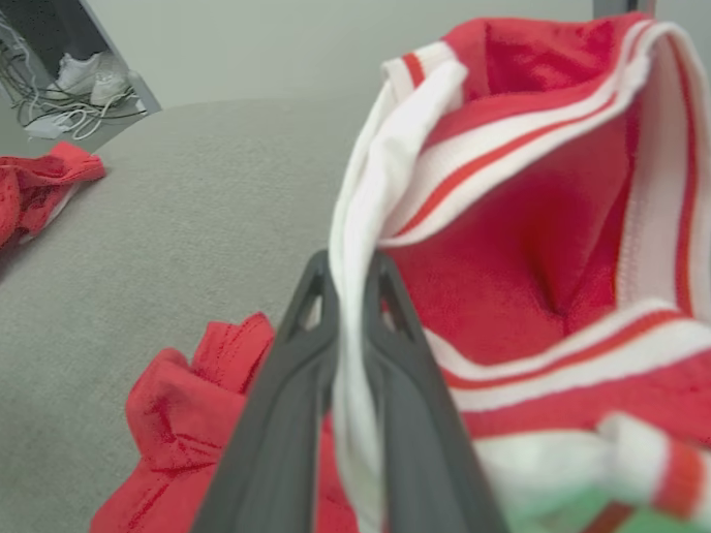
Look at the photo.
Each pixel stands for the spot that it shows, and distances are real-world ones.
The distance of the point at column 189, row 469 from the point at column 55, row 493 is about 0.080 m.
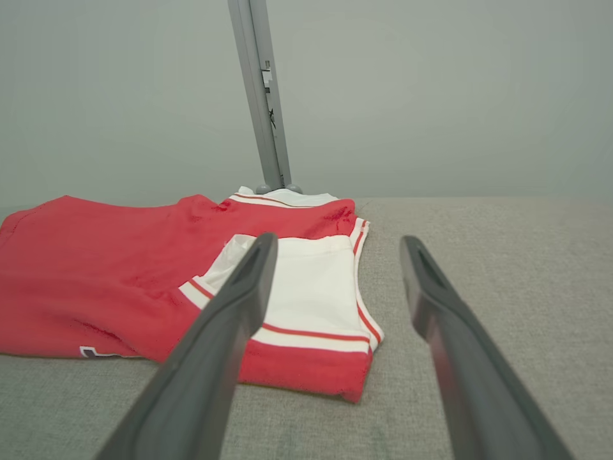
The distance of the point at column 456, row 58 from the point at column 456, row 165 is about 0.204 m.
